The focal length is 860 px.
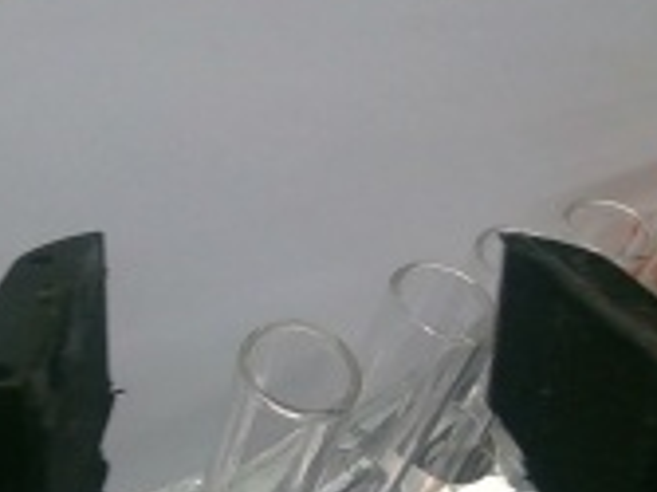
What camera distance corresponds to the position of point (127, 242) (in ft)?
0.884

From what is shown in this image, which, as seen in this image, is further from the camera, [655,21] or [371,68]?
[655,21]

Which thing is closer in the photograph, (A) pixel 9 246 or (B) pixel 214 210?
(A) pixel 9 246

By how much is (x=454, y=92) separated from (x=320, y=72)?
0.060 metres

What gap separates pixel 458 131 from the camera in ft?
1.194

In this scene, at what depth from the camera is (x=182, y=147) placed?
1.015 ft

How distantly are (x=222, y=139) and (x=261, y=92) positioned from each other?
3.8 centimetres

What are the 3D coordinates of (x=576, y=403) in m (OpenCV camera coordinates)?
(0.026, 0.017, 0.093)

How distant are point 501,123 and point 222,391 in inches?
7.63

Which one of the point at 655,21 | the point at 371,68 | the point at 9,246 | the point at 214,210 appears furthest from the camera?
the point at 655,21

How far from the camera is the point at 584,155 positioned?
37.6 cm

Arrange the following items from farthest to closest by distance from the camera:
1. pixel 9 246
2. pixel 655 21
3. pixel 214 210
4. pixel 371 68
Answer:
pixel 655 21 → pixel 371 68 → pixel 214 210 → pixel 9 246

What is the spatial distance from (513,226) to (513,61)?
0.119m

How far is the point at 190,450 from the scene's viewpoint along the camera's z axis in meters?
0.222

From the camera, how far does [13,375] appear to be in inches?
2.82

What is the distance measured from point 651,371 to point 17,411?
0.056 m

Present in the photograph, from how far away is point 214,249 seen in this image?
27.7 centimetres

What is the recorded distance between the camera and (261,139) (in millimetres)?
325

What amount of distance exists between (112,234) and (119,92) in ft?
0.254

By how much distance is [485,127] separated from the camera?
371mm

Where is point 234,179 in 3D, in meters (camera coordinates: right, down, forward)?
(-0.035, -0.024, 0.305)

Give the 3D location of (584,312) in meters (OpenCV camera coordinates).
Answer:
(0.026, 0.007, 0.093)
